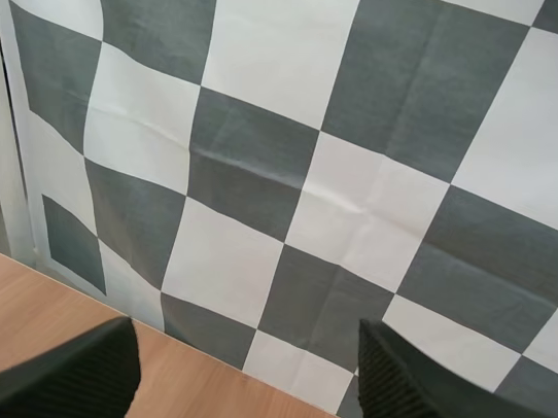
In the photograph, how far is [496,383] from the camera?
454 millimetres

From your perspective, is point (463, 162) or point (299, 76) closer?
point (463, 162)

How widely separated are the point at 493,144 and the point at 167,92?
37.3 centimetres

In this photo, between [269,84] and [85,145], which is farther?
[85,145]

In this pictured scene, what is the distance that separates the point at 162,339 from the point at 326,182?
14.64 inches

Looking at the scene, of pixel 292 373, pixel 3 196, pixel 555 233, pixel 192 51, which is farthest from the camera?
pixel 3 196

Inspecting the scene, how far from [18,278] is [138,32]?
1.485ft

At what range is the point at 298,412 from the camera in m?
0.57

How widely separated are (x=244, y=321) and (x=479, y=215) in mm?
356

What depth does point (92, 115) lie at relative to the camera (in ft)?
1.84

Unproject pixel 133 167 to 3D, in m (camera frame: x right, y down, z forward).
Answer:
(-0.201, -0.057, 0.563)

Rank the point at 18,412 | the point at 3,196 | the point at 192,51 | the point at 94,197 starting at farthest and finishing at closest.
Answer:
1. the point at 3,196
2. the point at 94,197
3. the point at 192,51
4. the point at 18,412

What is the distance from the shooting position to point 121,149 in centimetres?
55.9

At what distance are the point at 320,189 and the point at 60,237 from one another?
530 mm

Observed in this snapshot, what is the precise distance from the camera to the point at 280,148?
18.55 inches

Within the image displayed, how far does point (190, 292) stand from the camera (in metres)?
0.60

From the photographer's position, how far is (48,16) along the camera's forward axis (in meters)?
0.53

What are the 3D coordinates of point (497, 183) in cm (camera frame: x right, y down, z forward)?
(21.1, -2.4, 37.7)

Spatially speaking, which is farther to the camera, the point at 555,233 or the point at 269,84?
the point at 269,84

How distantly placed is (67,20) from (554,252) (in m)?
0.62

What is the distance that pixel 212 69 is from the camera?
1.542ft

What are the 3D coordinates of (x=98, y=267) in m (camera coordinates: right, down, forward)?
(-0.317, 0.103, 0.706)

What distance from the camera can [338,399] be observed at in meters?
0.57
